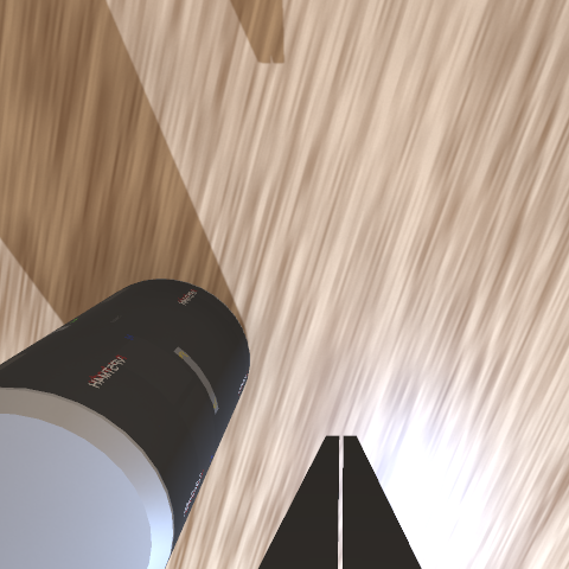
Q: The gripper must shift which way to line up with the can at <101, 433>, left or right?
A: Left.
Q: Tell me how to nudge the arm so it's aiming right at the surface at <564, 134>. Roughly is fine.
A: I'd say 4 inches right and 3 inches up.
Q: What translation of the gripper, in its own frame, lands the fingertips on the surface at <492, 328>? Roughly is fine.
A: It needs 3 inches right, 0 inches up and 4 inches forward.
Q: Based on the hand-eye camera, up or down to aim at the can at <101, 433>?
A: The gripper should go up.
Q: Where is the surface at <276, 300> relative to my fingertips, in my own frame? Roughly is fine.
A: It needs 1 inch left, 1 inch up and 4 inches forward.
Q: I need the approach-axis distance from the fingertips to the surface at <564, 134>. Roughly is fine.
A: 4 inches forward.
